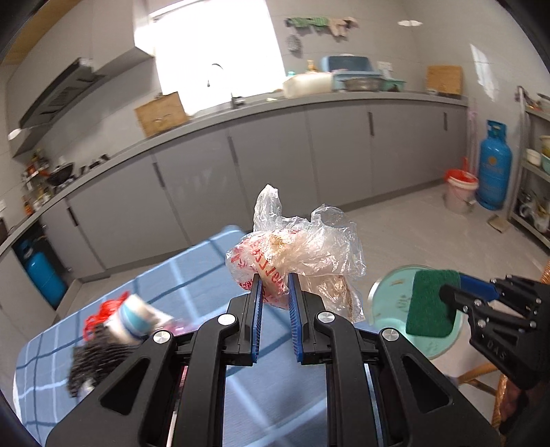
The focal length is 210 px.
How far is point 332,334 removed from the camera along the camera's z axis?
67 mm

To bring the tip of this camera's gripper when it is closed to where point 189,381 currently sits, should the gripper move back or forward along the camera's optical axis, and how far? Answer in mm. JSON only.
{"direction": "back", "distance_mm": 86}

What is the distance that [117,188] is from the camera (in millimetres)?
1006

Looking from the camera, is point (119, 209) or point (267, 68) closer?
point (119, 209)

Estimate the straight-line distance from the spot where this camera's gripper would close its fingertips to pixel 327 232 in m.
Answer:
0.048

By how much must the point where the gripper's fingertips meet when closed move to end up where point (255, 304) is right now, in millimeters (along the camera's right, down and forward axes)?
(-7, 0, -40)

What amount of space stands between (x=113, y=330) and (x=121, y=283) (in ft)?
4.439

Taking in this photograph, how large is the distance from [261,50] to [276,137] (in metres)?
0.907

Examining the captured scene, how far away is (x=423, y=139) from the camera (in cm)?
115.9

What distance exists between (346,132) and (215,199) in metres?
0.847

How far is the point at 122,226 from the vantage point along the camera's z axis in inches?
44.25

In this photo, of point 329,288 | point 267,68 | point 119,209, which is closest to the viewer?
point 329,288

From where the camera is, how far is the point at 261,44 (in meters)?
1.191

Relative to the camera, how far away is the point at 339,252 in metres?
0.133

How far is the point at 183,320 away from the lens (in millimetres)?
302

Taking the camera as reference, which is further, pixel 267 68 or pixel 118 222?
pixel 267 68

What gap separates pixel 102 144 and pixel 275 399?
6.701ft

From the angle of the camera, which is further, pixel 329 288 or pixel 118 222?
pixel 118 222

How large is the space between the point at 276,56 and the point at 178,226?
1436 millimetres

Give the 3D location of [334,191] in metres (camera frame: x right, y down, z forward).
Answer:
(0.382, -0.215, 1.266)

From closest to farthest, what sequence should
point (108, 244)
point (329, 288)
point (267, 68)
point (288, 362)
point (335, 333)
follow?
point (335, 333), point (329, 288), point (288, 362), point (108, 244), point (267, 68)

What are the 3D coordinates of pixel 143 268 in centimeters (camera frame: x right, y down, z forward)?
(-92.2, 30.3, 129.2)

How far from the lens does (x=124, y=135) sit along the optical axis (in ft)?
4.307

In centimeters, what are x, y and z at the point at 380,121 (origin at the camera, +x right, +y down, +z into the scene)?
(66.2, -63.8, 107.1)

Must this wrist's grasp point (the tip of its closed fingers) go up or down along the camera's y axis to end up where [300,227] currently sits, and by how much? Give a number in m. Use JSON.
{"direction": "up", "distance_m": 0.033}

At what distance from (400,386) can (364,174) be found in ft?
4.500

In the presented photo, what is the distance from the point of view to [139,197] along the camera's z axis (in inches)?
41.91
